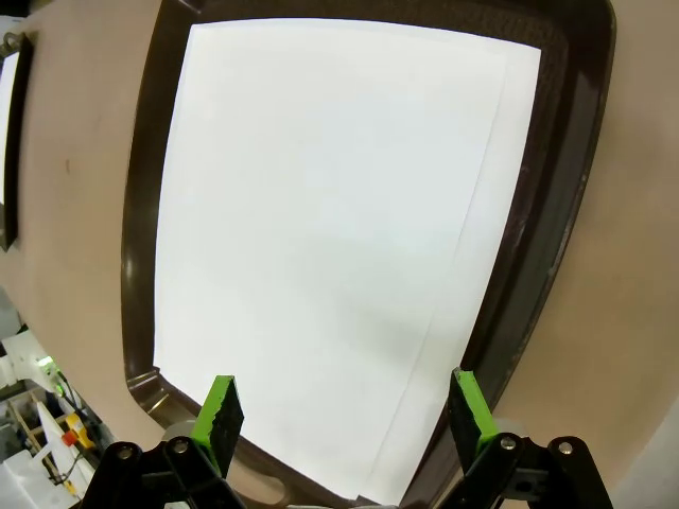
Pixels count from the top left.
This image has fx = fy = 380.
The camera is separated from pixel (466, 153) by 17.2 cm.
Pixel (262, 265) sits 24.0 cm from the camera.
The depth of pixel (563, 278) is 16.5 cm.
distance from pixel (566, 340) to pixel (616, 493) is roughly 12.0 cm
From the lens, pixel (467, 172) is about 17.4 cm away.
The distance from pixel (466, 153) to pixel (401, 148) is 3.3 cm.
